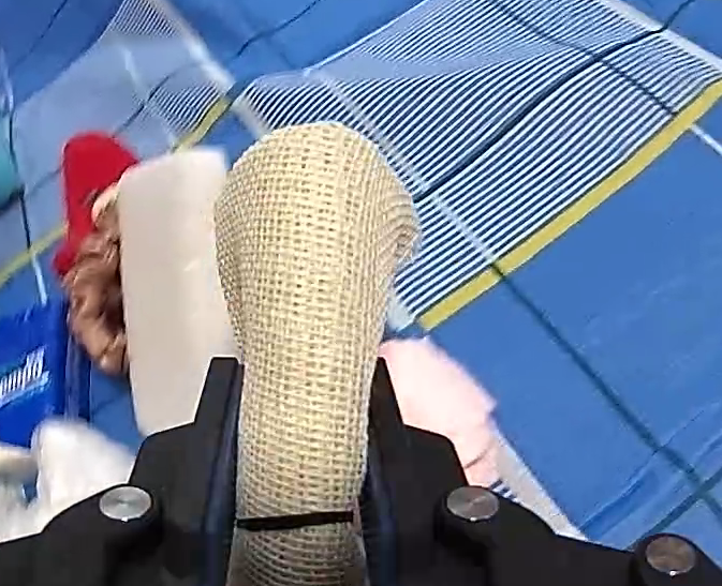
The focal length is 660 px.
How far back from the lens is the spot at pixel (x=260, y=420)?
9.7 centimeters.
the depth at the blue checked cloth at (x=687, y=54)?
24.5 centimeters.
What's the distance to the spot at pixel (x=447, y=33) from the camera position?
29.4 centimeters.
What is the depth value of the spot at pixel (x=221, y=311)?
19.5 centimeters.
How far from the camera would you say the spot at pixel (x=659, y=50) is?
25.2 centimeters.
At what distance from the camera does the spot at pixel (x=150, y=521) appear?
7.4 centimeters.
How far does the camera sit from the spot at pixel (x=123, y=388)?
25.5 centimeters.
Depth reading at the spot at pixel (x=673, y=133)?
23.0 centimeters.
